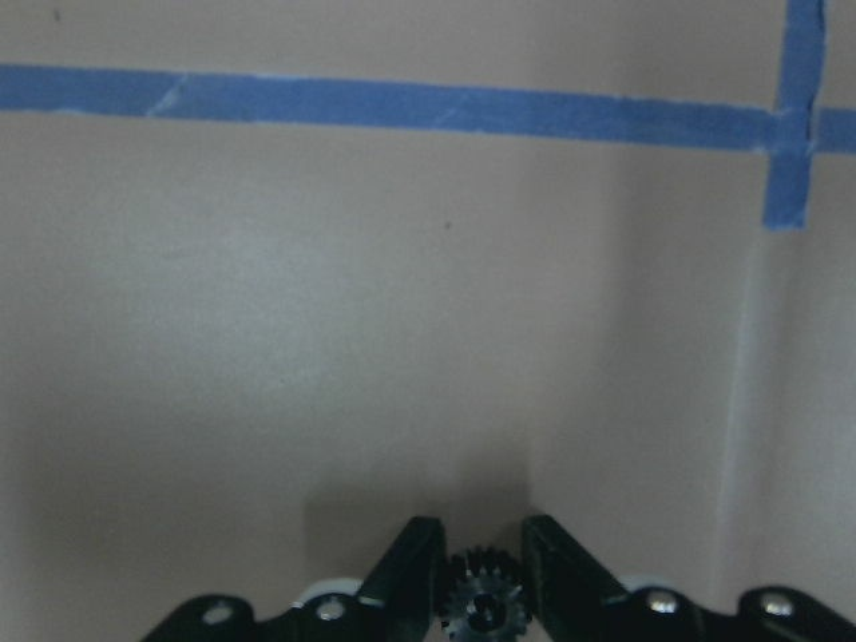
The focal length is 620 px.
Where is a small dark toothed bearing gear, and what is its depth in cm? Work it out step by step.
Location: (483, 605)
Edges: (442, 595), (522, 595)
Apparent size = 522 - 442 = 80 px
Physical size ≈ 1.8 cm
Depth = focal length * physical size / apparent size = 620 * 1.8 / 80 = 13.9 cm
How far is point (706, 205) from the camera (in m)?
0.141
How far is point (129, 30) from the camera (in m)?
0.135
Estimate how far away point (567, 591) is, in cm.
11.5
